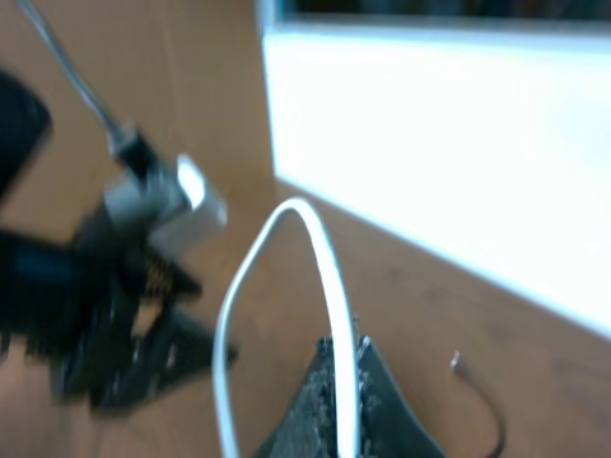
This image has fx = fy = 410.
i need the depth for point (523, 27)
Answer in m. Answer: Approximately 0.550 meters.
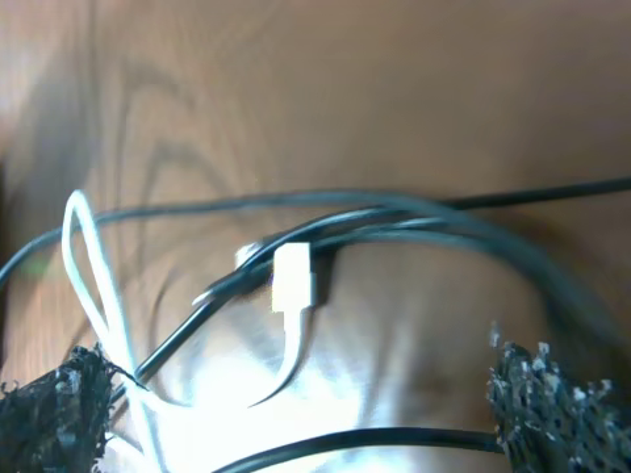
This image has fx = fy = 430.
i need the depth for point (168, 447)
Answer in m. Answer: Approximately 0.187 meters.
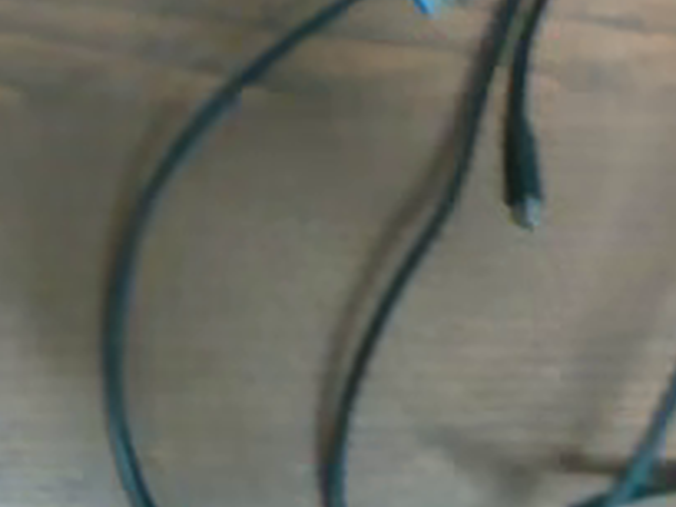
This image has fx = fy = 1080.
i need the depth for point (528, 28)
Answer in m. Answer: Approximately 0.329 meters.
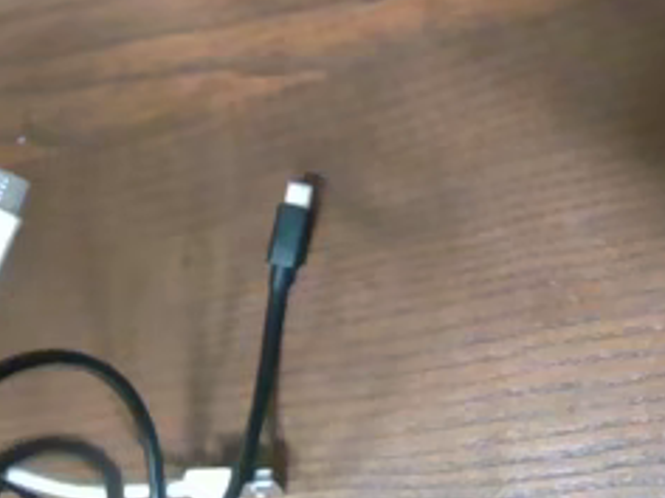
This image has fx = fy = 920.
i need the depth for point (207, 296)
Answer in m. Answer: Approximately 0.289 meters.
